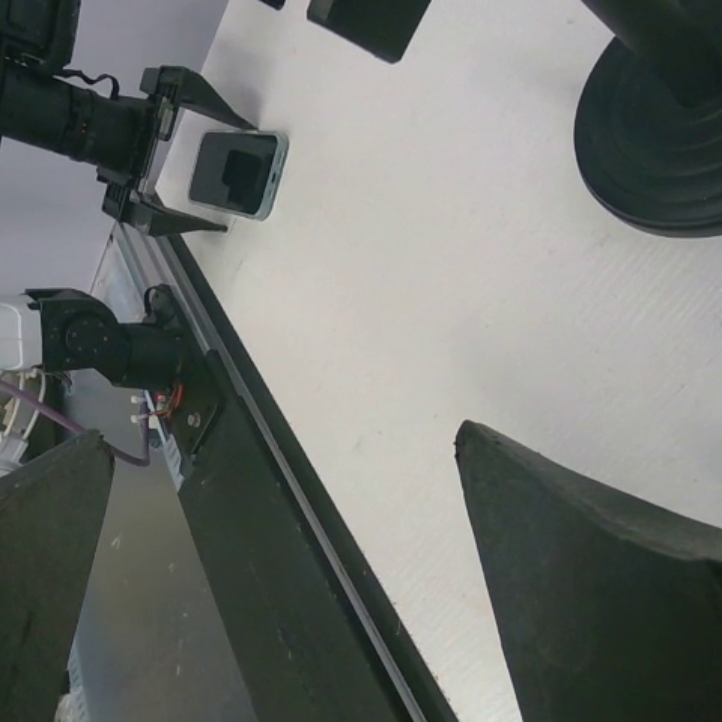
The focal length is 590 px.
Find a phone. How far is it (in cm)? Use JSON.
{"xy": [238, 169], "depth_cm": 53.5}
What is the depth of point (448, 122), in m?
0.36
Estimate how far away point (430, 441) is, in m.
0.34
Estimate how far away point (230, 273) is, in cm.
54.5
